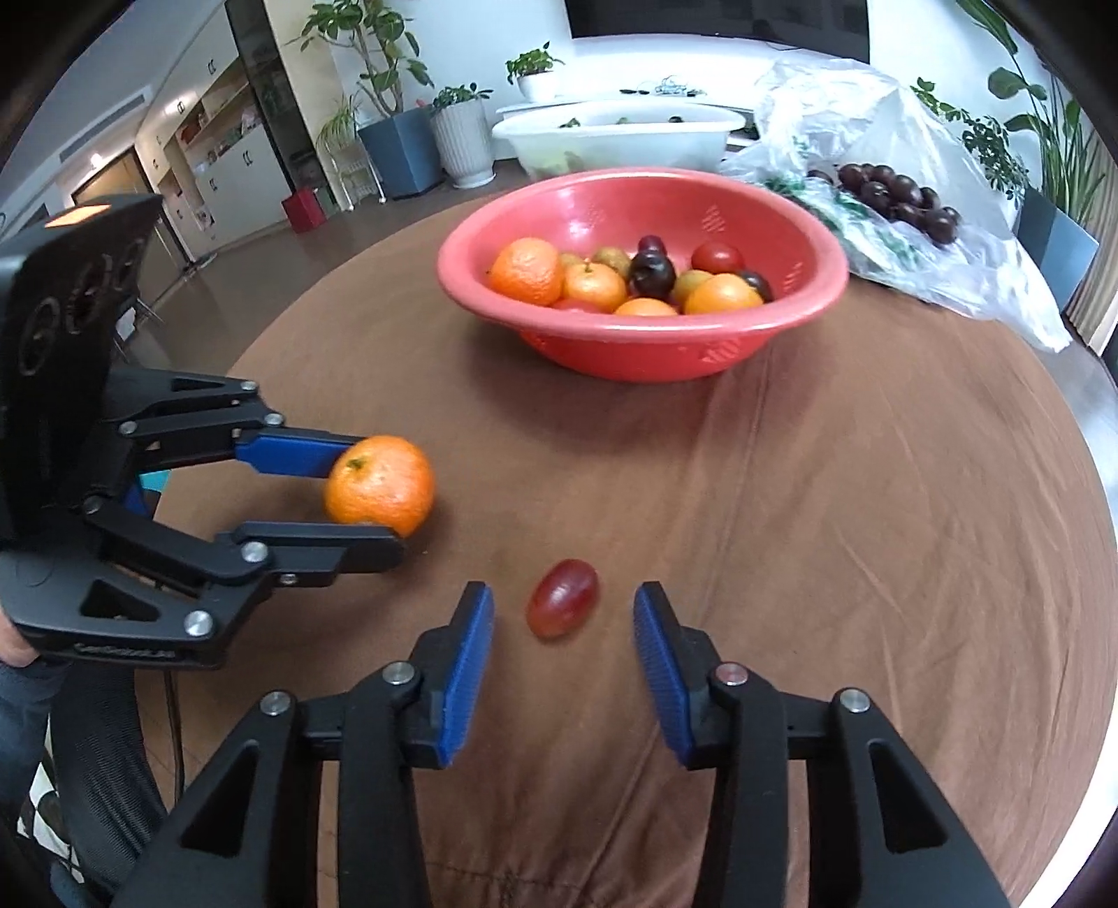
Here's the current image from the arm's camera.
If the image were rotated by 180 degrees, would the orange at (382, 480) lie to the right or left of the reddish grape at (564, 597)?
right
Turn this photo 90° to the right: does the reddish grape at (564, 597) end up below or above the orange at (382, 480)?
below
